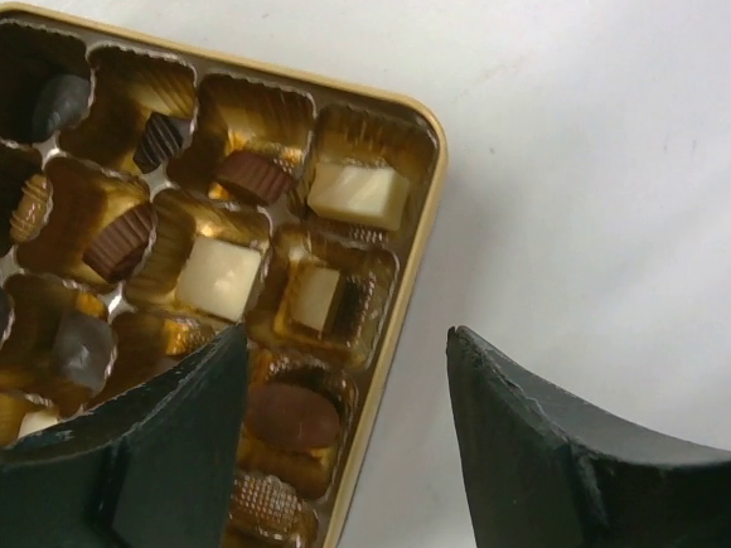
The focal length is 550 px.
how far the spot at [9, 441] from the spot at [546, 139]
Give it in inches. 9.4 inches.
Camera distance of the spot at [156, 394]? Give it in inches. 3.7 inches.
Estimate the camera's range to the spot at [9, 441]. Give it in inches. 7.8 inches.
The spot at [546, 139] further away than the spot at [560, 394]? Yes.
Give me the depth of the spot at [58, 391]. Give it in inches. 7.7 inches.
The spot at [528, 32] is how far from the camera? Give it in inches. 9.1 inches.
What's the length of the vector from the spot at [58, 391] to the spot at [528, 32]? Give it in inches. 9.3 inches.
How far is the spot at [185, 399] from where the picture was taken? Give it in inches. 3.7 inches.
